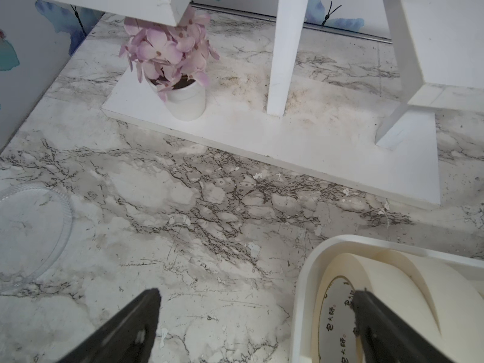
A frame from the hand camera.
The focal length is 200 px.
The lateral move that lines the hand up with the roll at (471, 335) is 12 cm right.
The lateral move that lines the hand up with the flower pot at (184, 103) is 8 cm left.
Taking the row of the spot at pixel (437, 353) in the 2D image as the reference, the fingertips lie above it.
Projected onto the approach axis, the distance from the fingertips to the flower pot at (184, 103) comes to 20 cm.
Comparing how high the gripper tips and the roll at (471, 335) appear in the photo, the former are higher.
